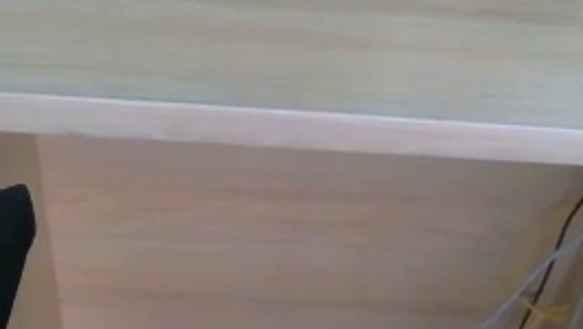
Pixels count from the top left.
What distance is point 16,121 from the camera at (mm)? Just the number. 289
What's the distance from my viewpoint to point 301,128 (mm)? Just the number. 300
need distance point 5,86 to point 301,128
Measure in mm. Just the number. 121
From this vantage point, how far off is point 264,49 (mm)? Just the number. 331
How far does point 443,270 sit from point 264,49 (mm)? Just the number. 737
Between point 5,86 and point 443,270, which is at greater depth? point 443,270
Estimate, in the real 3D scene, the distance from point 9,23 to point 327,253. Measure in mm. Just the number. 696
